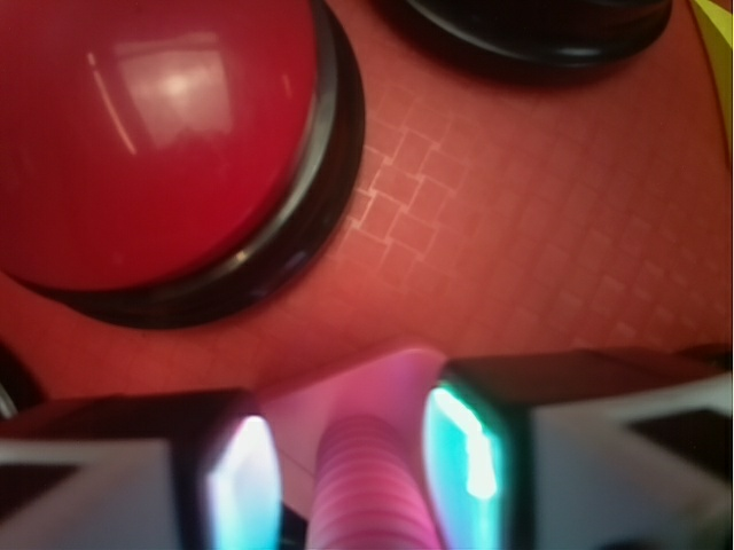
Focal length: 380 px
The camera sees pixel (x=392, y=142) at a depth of 3.4 in.
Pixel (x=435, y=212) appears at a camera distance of 3.4 in.
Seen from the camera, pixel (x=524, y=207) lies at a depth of 3.4 in.
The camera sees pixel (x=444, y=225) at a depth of 3.4 in.
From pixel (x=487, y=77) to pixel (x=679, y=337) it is 3.1 in.
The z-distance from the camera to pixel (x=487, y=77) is 3.4 in.
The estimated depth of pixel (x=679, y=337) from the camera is 3.4 in.
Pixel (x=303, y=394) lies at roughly 2.9 in from the camera.
